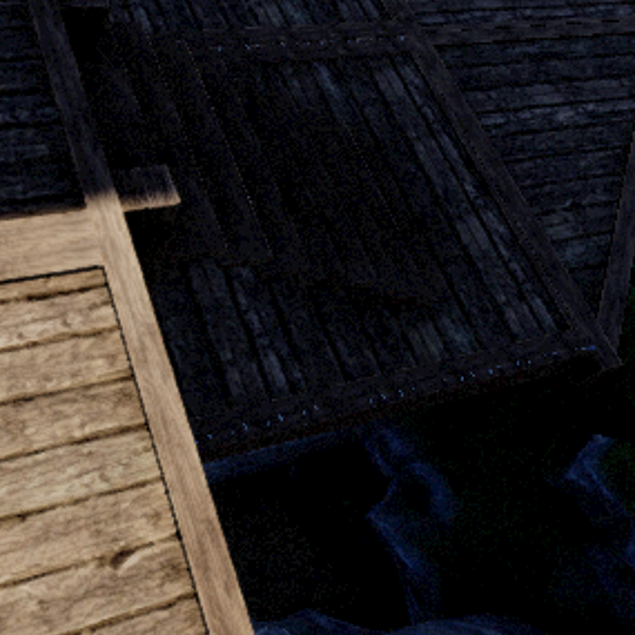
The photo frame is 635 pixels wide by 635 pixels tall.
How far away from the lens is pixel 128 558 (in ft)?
8.52

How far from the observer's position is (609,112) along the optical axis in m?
8.51

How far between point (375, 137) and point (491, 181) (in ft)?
3.94

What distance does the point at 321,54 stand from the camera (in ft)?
24.2

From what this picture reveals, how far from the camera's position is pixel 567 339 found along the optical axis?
6.62m

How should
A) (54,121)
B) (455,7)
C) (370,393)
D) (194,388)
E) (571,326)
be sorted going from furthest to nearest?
(455,7) → (571,326) → (370,393) → (194,388) → (54,121)

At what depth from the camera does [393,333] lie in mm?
6059

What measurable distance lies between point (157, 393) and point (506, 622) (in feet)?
17.6

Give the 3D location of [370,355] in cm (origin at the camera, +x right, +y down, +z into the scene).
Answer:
(38, 30, 588)

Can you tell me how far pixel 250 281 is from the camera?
5816 mm

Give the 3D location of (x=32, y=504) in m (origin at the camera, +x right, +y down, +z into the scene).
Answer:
(-1.08, 0.71, 2.56)

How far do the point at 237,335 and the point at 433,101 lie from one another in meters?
3.63

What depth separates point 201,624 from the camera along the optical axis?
2586 millimetres

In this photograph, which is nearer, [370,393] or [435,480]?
[370,393]

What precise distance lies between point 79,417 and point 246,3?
19.6 ft

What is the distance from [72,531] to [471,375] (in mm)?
4113

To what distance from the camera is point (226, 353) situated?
214 inches

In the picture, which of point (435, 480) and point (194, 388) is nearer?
point (194, 388)

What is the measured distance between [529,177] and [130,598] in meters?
6.22

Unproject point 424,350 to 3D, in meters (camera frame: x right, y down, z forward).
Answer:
(0.82, 0.27, 6.08)

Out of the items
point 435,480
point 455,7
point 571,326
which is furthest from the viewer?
point 455,7

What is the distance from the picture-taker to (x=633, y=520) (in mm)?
7157
